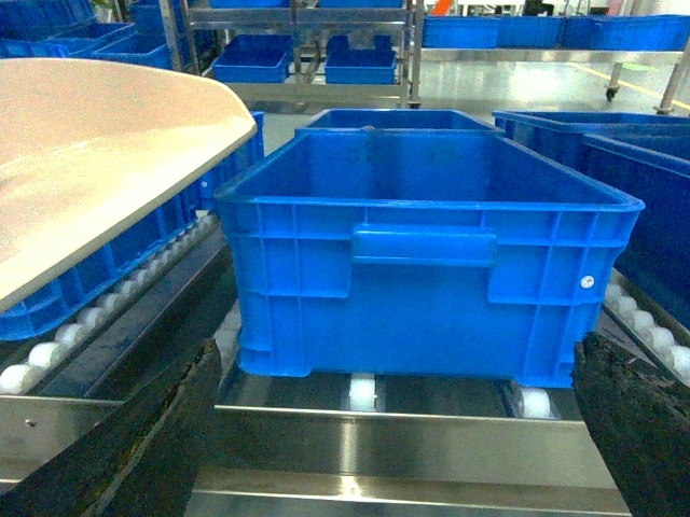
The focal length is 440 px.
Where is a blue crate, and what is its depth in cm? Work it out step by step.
Location: (394, 252)
Opposite edges: (232, 247), (612, 263)
Apparent span = √((612 − 232)² + (263 − 247)²) = 380 px
Actual span ≈ 29.1 cm
Depth = focal length × actual span ÷ apparent span = 440 × 29.1 ÷ 380 = 33.7 cm
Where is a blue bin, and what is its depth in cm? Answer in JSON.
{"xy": [552, 134], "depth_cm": 77.1}
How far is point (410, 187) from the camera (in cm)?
71.6
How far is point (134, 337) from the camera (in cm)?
42.5
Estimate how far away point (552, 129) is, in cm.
75.6
